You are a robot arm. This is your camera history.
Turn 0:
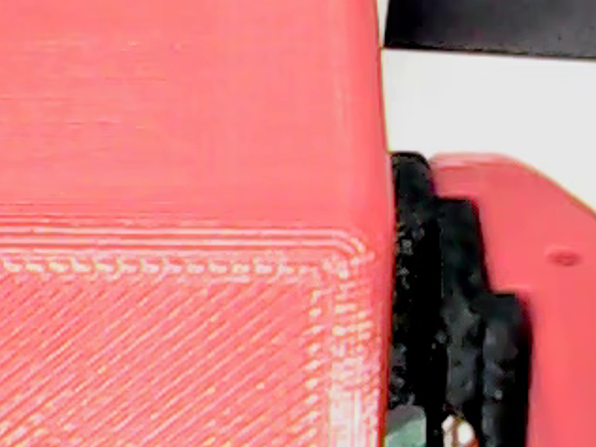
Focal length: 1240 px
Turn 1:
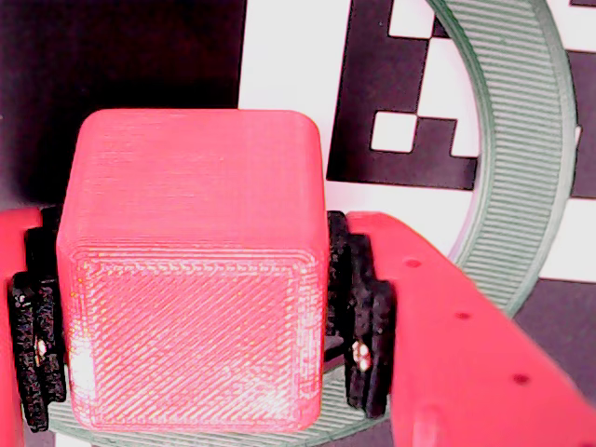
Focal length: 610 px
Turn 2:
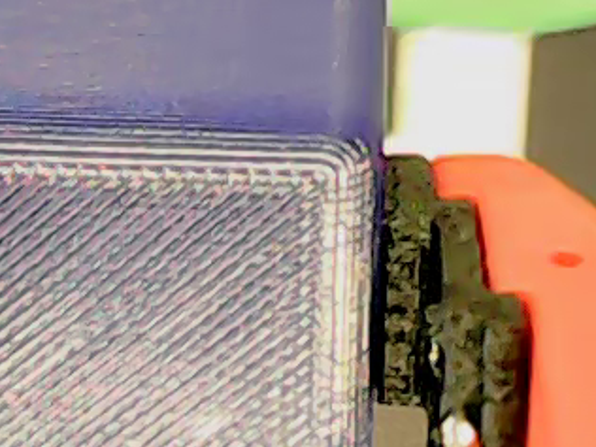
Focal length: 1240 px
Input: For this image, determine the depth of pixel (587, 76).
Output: Looks like 181 millimetres.
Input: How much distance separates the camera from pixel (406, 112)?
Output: 184 millimetres from the camera.
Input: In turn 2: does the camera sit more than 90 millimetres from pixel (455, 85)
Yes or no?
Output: yes
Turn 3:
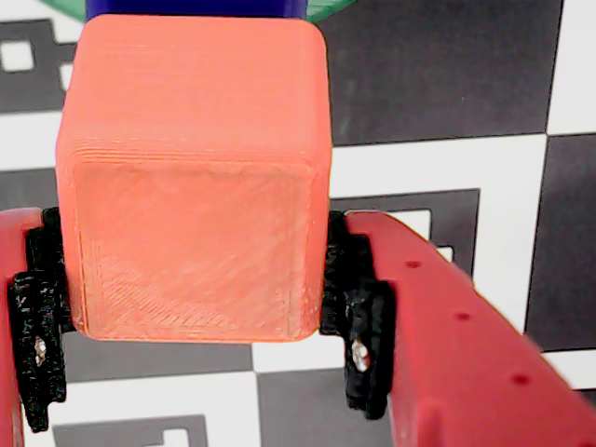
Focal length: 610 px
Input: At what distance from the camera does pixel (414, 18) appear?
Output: Looks like 128 millimetres.
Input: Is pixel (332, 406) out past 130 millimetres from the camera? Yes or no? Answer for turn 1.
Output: no
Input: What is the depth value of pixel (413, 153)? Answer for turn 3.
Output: Its depth is about 145 millimetres.
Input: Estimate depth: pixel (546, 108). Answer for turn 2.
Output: Approximately 183 millimetres.
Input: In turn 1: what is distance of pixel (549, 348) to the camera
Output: Approximately 94 millimetres.
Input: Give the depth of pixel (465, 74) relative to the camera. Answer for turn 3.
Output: I'd estimate 134 millimetres.
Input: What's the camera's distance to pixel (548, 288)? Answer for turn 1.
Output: 91 millimetres.
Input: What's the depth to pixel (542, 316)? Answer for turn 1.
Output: Pixel (542, 316) sits about 92 millimetres away.
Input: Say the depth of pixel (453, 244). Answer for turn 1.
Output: The camera is 89 millimetres from pixel (453, 244).
